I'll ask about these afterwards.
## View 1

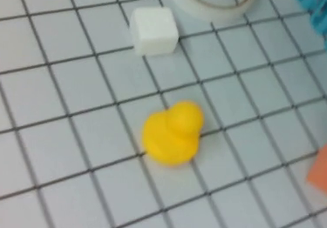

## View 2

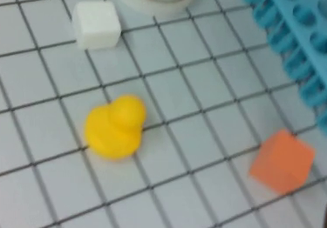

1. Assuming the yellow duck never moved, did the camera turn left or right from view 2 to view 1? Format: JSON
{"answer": "left"}
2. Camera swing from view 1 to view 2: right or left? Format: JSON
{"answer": "right"}
